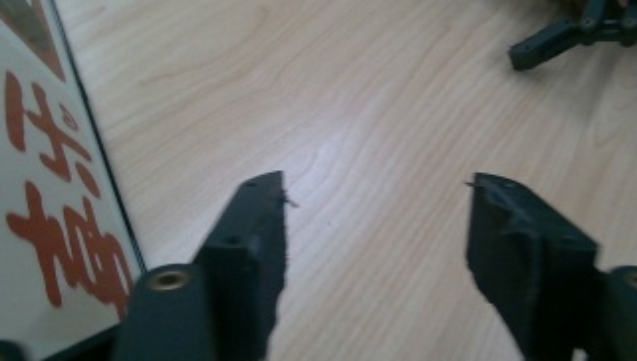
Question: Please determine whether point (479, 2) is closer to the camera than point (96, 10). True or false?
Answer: False.

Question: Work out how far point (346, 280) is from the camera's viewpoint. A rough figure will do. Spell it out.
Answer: One hundred ninety-eight millimetres.

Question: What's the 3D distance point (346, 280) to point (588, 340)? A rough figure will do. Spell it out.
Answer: One hundred thirty-three millimetres.

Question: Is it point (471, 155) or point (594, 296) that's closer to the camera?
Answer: Point (594, 296).

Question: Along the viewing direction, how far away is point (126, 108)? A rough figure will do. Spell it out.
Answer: Two hundred twenty-five millimetres.

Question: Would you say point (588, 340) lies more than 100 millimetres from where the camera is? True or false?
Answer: False.

